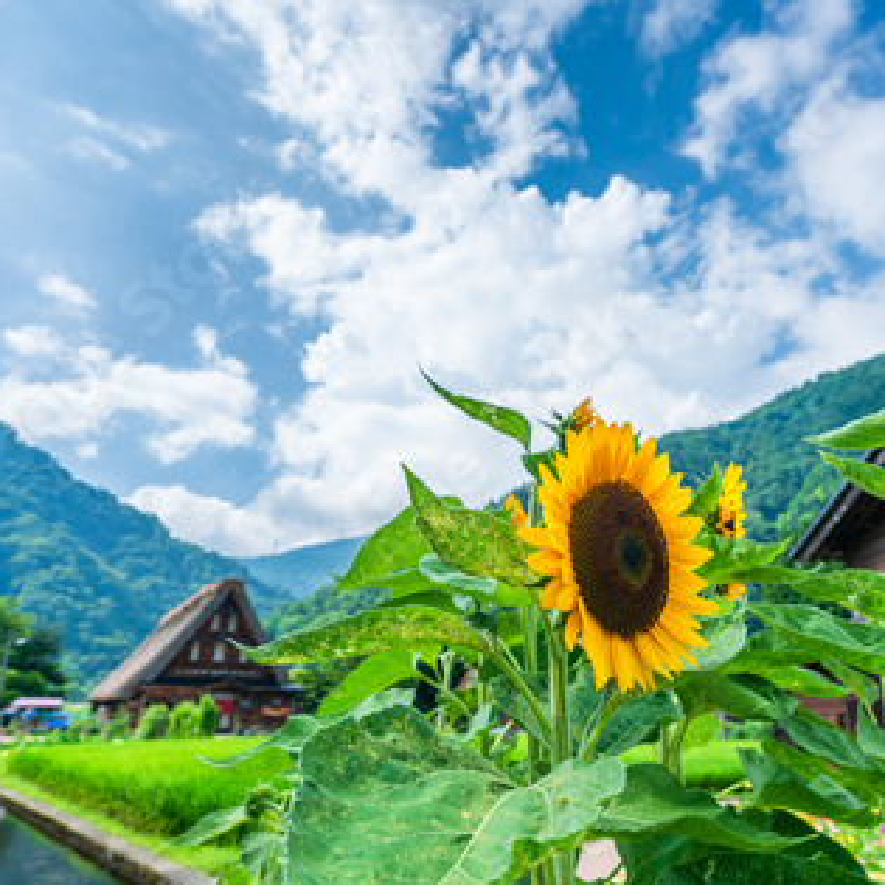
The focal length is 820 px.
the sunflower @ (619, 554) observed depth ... 22.8 inches
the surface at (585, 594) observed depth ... 22.4 inches
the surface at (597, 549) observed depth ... 22.6 inches
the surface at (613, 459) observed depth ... 23.7 inches
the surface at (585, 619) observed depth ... 22.2 inches
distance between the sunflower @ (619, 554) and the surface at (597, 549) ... 0.7 inches
